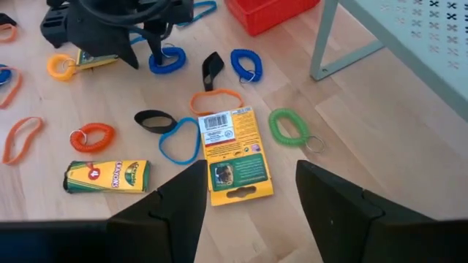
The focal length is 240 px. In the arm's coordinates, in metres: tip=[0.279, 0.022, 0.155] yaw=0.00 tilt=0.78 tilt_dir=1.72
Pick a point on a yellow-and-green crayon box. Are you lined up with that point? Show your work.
Yellow-and-green crayon box: at (119, 175)
Going straight down, the gripper lands at: (264, 208)
Error right in the image ≈ -0.167 m
Error up in the image ≈ 0.036 m
Image right, in the arm's axes = (cos(yaw), sin(yaw)) = (cos(0.00), sin(0.00)) = (1.000, 0.000)
Image up, in the arm's axes = (-sin(yaw), cos(yaw)) = (0.000, 1.000)
Move = error right * image right + error up * image up = -0.167 * (1.000, 0.000) + 0.036 * (0.000, 1.000) = (-0.167, 0.036) m
New position = tip + move = (0.279, 0.022) + (-0.167, 0.036) = (0.112, 0.058) m
Distance to move = sqrt((-0.167)^2 + 0.036^2) = 0.171 m
Lined up (within 0.02 m)? 0.171 >= 0.02, so no
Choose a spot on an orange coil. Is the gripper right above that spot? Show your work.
Orange coil: at (90, 128)
Going straight down, the gripper lands at: (264, 208)
Error right in the image ≈ -0.232 m
Error up in the image ≈ 0.106 m
Image right, in the arm's axes = (cos(yaw), sin(yaw)) = (cos(0.00), sin(0.00)) = (1.000, 0.000)
Image up, in the arm's axes = (-sin(yaw), cos(yaw)) = (0.000, 1.000)
Move = error right * image right + error up * image up = -0.232 * (1.000, 0.000) + 0.106 * (0.000, 1.000) = (-0.232, 0.106) m
New position = tip + move = (0.279, 0.022) + (-0.232, 0.106) = (0.047, 0.128) m
Distance to move = sqrt((-0.232)^2 + 0.106^2) = 0.255 m
Lined up (within 0.02 m)? 0.255 >= 0.02, so no
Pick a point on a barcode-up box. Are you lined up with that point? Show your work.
Barcode-up box: at (239, 177)
Going straight down, the gripper lands at: (264, 208)
Error right in the image ≈ -0.026 m
Error up in the image ≈ 0.032 m
Image right, in the arm's axes = (cos(yaw), sin(yaw)) = (cos(0.00), sin(0.00)) = (1.000, 0.000)
Image up, in the arm's axes = (-sin(yaw), cos(yaw)) = (0.000, 1.000)
Move = error right * image right + error up * image up = -0.026 * (1.000, 0.000) + 0.032 * (0.000, 1.000) = (-0.026, 0.032) m
New position = tip + move = (0.279, 0.022) + (-0.026, 0.032) = (0.253, 0.054) m
Distance to move = sqrt((-0.026)^2 + 0.032^2) = 0.041 m
Lined up (within 0.02 m)? 0.041 >= 0.02, so no
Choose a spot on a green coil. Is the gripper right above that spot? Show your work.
Green coil: at (287, 113)
Going straight down, the gripper lands at: (264, 208)
Error right in the image ≈ 0.034 m
Error up in the image ≈ 0.115 m
Image right, in the arm's axes = (cos(yaw), sin(yaw)) = (cos(0.00), sin(0.00)) = (1.000, 0.000)
Image up, in the arm's axes = (-sin(yaw), cos(yaw)) = (0.000, 1.000)
Move = error right * image right + error up * image up = 0.034 * (1.000, 0.000) + 0.115 * (0.000, 1.000) = (0.034, 0.115) m
New position = tip + move = (0.279, 0.022) + (0.034, 0.115) = (0.313, 0.137) m
Distance to move = sqrt(0.034^2 + 0.115^2) = 0.120 m
Lined up (within 0.02 m)? 0.120 >= 0.02, so no
